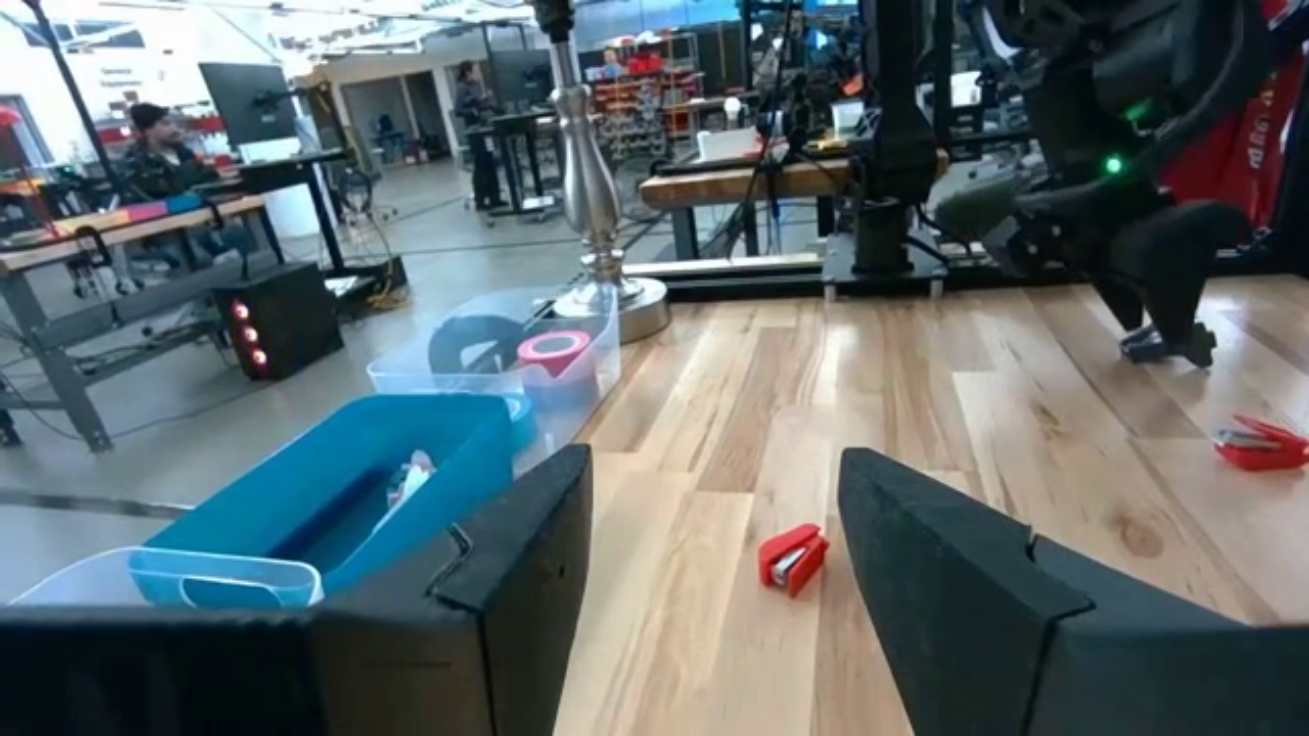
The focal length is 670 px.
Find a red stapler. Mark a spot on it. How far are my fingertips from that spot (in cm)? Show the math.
Where the fingertips would meet: pixel (721, 490), depth ≈ 11.0 cm
Red stapler: pixel (792, 553), depth ≈ 35.0 cm
Forward = object depth − fingertip depth = 35.0 − 11.0 = 24.0 cm
Right of the fingertips ≈ 6.0 cm
Down from the fingertips ≈ 7.5 cm
Total distance = √(forward² + right² + down²) = √(24.0² + 6.0² + 7.5²) = 25.9 cm
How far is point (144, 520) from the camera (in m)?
2.299
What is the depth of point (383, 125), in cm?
514.8
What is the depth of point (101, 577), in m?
0.301
